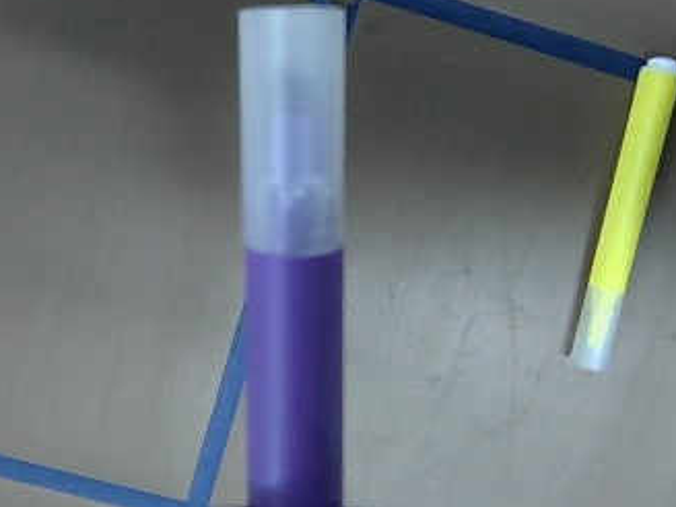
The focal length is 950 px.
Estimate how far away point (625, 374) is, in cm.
41.9
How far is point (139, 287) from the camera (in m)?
0.404
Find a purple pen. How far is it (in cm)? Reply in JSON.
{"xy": [293, 46], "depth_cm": 14.2}
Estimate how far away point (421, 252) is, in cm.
40.6
